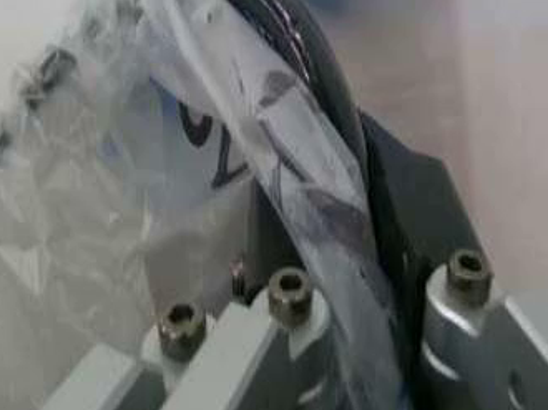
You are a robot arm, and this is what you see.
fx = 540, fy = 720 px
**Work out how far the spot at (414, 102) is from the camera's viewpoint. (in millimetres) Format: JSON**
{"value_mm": 385}

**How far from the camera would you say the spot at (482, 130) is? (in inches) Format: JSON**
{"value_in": 15.1}

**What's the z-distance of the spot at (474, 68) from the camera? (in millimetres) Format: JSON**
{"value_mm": 377}

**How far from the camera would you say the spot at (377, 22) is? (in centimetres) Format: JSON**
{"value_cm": 37.7}

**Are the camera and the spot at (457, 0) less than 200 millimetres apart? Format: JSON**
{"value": false}

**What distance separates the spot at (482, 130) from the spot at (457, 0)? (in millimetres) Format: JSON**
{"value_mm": 71}

